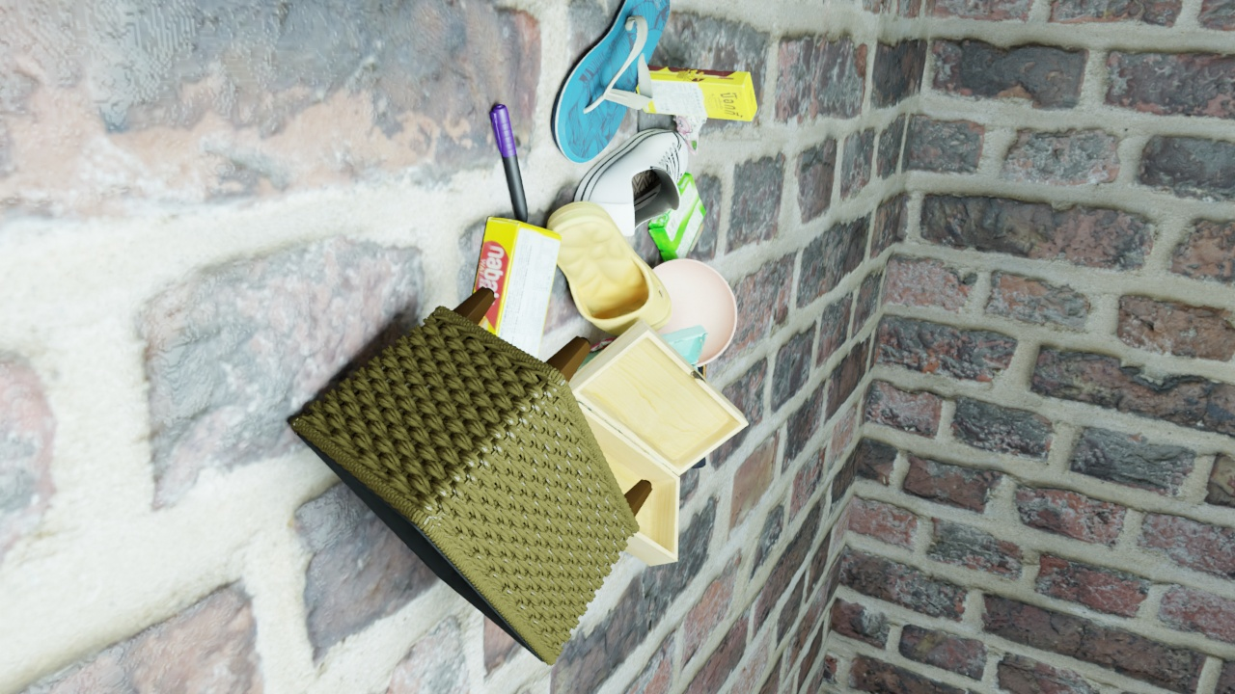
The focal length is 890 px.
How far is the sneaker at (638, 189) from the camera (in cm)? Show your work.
Edge pixels: (574, 201), (678, 132)
Physical span parallel to the image plane: about 15.7 cm
Span in pixels = sqrt((678 - 574)^2 + (201 - 132)^2) = 125 px
Depth = focal length * physical span / span in pixels = 890 * 15.7 / 125 = 111.8 cm
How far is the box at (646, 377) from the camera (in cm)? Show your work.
Edge pixels: (606, 347), (706, 438)
Physical span parallel to the image plane: about 17.6 cm
Span in pixels = sqrt((706 - 606)^2 + (438 - 347)^2) = 135 px
Depth = focal length * physical span / span in pixels = 890 * 17.6 / 135 = 116.0 cm
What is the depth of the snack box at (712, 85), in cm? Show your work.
Edge pixels: (652, 90), (755, 96)
Physical span parallel to the image plane: about 12.9 cm
Span in pixels = sqrt((755 - 652)^2 + (96 - 90)^2) = 103 px
Depth = focal length * physical span / span in pixels = 890 * 12.9 / 103 = 111.5 cm
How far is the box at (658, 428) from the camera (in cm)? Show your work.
Edge pixels: (638, 321), (661, 564)
Physical span parallel to the image plane: about 30.7 cm
Span in pixels = sqrt((661 - 638)^2 + (564 - 321)^2) = 244 px
Depth = focal length * physical span / span in pixels = 890 * 30.7 / 244 = 112.0 cm
